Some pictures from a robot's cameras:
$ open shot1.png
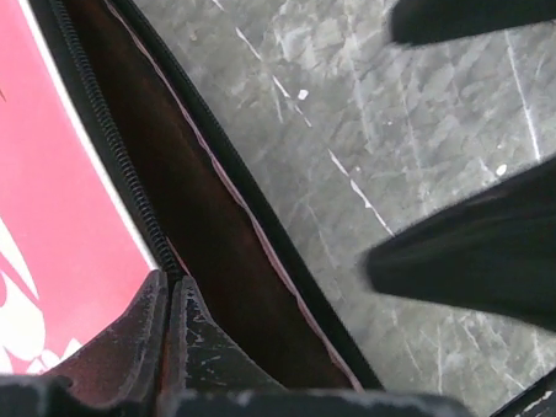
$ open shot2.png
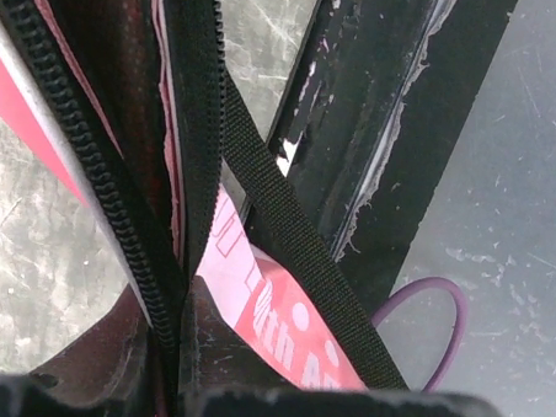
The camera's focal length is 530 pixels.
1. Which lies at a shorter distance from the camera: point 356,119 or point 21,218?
Point 21,218, by the look of it.
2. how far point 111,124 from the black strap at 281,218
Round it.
roughly 15 centimetres
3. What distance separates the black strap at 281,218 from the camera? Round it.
Somewhere near 24 centimetres.
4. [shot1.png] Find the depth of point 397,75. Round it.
Somewhere near 37 centimetres.
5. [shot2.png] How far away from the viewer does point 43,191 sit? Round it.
Maybe 27 centimetres.
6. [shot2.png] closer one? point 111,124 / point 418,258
Looks like point 111,124.
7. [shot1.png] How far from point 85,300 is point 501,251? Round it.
Just about 14 centimetres.
